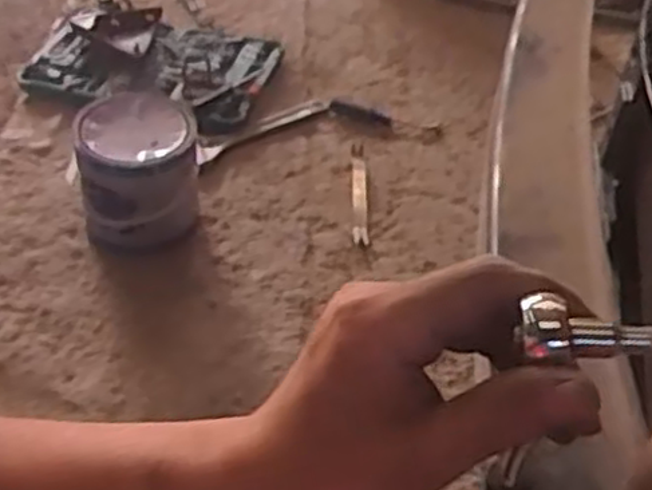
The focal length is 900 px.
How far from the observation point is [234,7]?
5.727ft

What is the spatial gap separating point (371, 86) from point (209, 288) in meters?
0.585

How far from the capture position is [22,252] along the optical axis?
3.881ft

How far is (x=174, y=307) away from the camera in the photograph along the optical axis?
1129 millimetres

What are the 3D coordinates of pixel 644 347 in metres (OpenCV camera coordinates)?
(0.097, 0.031, 0.279)

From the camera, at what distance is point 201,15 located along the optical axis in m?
1.741

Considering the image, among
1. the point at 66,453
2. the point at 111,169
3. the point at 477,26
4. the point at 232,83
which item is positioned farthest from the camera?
the point at 477,26

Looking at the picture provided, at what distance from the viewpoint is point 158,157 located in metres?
1.106

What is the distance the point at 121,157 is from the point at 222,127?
0.338 metres

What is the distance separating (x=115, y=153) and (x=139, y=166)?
35 millimetres

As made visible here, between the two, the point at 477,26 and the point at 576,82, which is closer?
the point at 576,82

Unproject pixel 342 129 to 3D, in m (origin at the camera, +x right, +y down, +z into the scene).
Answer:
(0.025, -0.186, 1.447)

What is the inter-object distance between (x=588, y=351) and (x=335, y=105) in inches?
49.11

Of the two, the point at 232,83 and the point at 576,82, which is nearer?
the point at 576,82

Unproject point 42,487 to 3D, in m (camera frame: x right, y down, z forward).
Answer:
(-0.105, 0.090, 0.330)

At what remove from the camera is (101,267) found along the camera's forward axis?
1175mm

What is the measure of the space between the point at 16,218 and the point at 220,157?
1.041 feet

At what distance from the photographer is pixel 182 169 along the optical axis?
113.9 cm

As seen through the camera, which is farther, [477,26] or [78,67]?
[477,26]

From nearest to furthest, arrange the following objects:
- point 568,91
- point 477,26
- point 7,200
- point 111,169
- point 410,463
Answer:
point 410,463 < point 568,91 < point 111,169 < point 7,200 < point 477,26

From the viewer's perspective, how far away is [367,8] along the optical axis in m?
1.790

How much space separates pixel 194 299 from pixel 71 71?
55.5 cm

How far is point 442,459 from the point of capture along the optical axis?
28.3 centimetres
